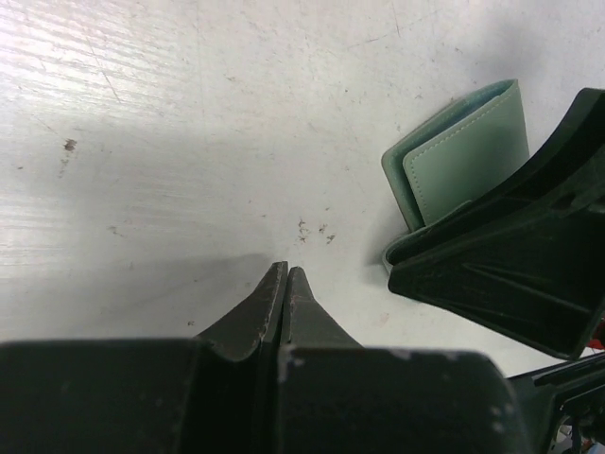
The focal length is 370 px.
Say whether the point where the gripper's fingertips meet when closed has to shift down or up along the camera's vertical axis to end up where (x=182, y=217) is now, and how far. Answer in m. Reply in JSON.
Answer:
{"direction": "up", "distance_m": 0.023}

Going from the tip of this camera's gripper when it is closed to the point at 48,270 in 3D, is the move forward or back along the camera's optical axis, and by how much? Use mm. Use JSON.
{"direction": "back", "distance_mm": 22}

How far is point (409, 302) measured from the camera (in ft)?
0.732

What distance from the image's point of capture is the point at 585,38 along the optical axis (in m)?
0.245

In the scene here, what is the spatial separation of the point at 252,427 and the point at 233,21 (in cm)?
13.5

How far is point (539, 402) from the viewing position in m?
0.351

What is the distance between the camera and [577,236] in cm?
14.2

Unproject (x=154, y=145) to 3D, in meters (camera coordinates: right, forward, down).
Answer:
(-0.053, 0.134, -0.031)

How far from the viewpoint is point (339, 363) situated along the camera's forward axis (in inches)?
1.26

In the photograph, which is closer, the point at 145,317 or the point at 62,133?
the point at 62,133

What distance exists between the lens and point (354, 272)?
196 millimetres

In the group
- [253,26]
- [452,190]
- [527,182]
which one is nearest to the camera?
[253,26]

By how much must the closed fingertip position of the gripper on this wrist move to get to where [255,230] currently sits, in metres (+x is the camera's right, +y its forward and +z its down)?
(-0.015, 0.013, -0.018)

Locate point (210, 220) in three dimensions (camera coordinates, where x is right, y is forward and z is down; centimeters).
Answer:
(-3.7, 15.1, -0.4)

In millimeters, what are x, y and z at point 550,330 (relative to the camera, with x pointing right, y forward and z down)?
(105, 154, 41)

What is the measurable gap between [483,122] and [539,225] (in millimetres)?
68

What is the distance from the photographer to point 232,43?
0.456ft

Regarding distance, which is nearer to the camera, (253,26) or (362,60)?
(253,26)

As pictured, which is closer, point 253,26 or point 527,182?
point 253,26

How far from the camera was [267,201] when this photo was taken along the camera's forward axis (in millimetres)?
162

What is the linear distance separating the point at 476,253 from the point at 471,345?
0.140 m

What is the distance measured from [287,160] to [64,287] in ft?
0.323

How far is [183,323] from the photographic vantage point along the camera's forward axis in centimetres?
15.6

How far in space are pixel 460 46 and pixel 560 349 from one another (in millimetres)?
154

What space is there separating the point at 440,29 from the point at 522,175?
0.083 m

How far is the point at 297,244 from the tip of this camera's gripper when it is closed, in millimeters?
28

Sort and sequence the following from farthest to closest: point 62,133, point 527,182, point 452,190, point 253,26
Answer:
point 452,190 > point 527,182 > point 253,26 > point 62,133
